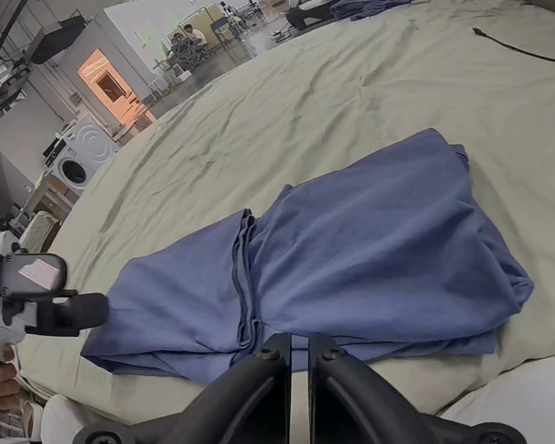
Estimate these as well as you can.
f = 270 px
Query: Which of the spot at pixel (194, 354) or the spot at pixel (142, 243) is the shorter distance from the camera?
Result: the spot at pixel (194, 354)
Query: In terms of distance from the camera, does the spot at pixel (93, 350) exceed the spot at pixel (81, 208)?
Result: no
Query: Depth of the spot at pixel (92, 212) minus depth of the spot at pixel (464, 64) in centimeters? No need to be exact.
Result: 45 cm
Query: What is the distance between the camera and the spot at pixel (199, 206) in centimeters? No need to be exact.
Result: 37 cm
